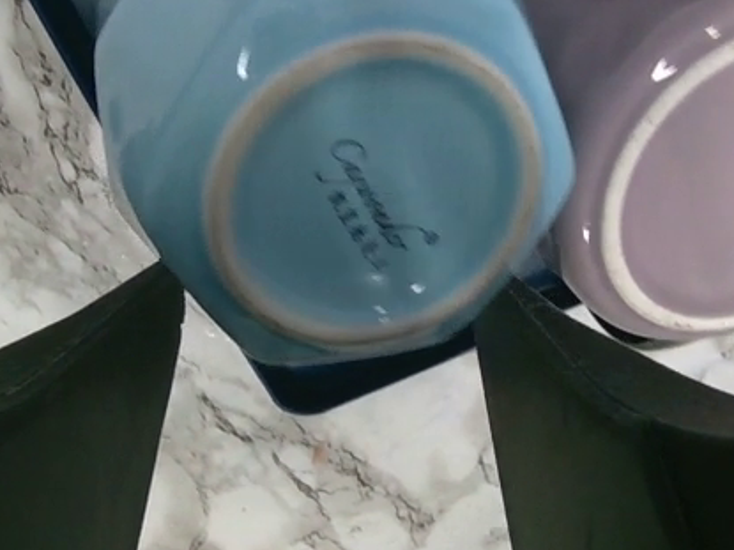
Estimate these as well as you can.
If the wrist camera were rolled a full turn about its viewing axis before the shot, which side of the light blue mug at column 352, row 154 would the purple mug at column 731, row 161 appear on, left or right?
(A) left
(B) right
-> B
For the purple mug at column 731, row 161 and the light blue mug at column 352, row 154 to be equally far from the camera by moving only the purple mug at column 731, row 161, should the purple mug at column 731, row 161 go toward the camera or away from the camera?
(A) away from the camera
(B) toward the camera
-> B
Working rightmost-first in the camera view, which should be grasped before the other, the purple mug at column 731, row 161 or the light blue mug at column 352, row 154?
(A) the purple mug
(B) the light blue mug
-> A
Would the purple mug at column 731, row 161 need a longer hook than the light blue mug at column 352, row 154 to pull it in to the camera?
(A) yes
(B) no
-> A
